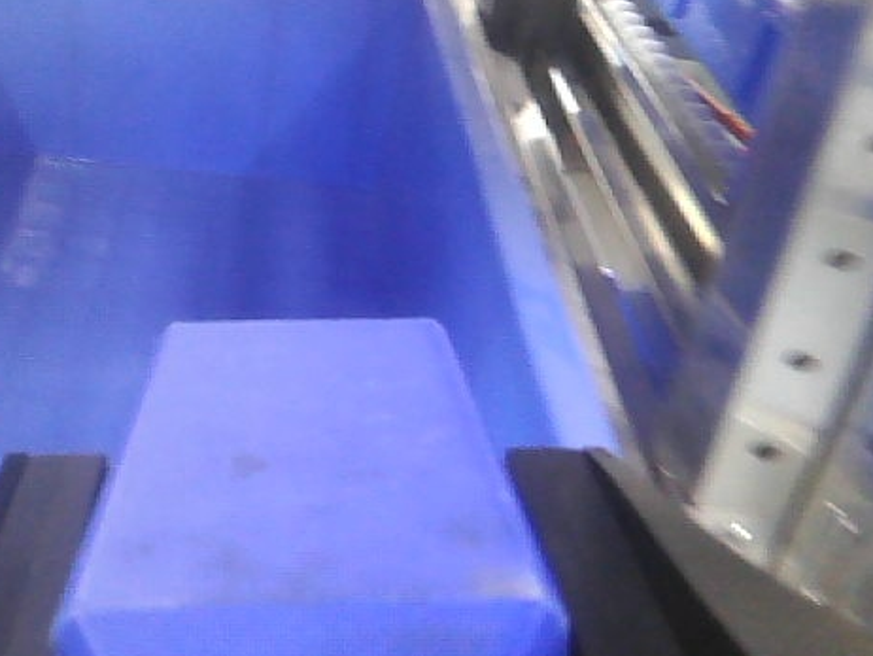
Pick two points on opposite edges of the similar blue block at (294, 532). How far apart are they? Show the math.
Actual size ≈ 3.9 cm
Opposite edges: (89, 532), (528, 532)
Size in pixels = 528 − 89 = 439 px
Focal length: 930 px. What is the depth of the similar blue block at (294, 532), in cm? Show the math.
Distance = focal length × actual size / size in pixels = 930 × 3.9 / 439 = 8.3 cm
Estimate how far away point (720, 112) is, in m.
0.88
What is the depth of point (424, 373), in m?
0.11
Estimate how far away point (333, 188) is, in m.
0.70
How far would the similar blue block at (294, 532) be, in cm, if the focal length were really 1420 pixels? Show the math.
Distance = focal length × actual size / size in pixels = 1420 × 3.9 / 439 = 12.6 cm
